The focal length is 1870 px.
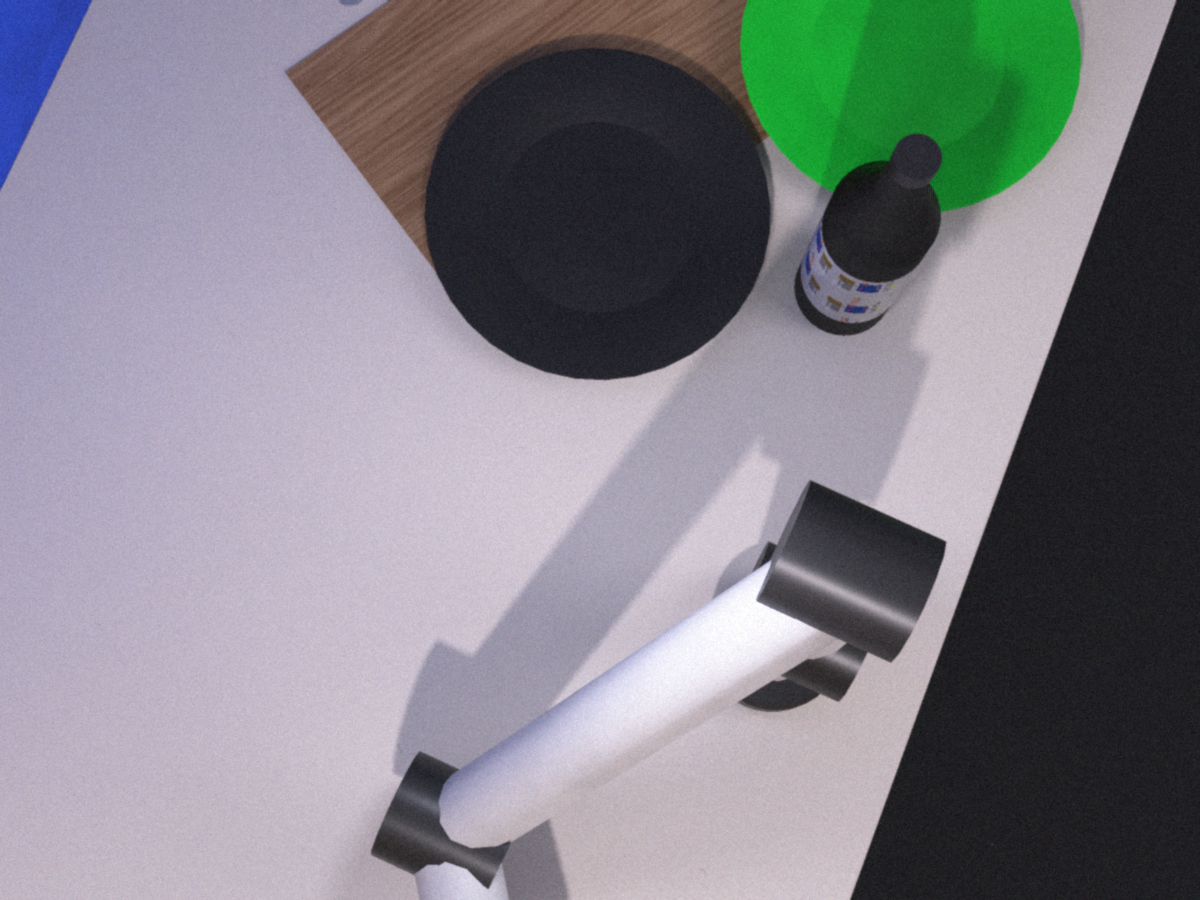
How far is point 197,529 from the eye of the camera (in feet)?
4.591

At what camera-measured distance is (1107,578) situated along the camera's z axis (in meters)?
2.321

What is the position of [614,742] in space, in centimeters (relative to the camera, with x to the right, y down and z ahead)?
(0.9, 18.0, 115.0)

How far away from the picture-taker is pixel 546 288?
1434 millimetres

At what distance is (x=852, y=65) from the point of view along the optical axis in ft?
4.832

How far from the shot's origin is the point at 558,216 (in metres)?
1.444

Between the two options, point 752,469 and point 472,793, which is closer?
point 472,793

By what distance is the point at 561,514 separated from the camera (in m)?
1.408

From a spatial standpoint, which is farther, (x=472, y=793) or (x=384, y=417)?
(x=384, y=417)

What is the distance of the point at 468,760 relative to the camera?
1.373 metres

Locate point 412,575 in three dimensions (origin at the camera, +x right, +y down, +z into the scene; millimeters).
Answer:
(-140, 94, 1397)

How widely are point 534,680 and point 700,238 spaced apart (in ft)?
1.185

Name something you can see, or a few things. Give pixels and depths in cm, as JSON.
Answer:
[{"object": "bottle", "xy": [871, 239], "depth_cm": 123.6}]

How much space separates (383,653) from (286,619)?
0.251 feet

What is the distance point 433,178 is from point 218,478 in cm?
28.1

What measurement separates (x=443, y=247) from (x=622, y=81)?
0.193m

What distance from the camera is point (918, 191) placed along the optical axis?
117.4 centimetres
